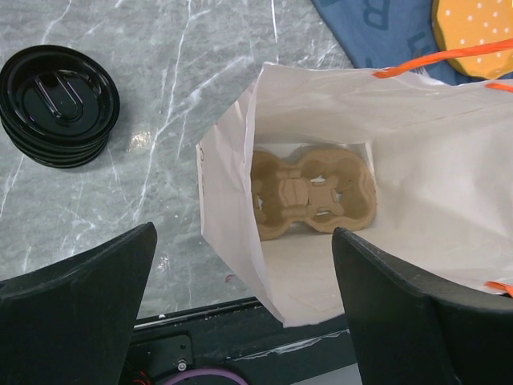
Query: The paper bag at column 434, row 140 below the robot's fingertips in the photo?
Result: no
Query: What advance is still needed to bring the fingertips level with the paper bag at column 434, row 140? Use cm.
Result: approximately 14.4 centimeters
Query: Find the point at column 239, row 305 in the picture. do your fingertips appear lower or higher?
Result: higher
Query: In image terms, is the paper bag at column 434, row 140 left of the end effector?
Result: no
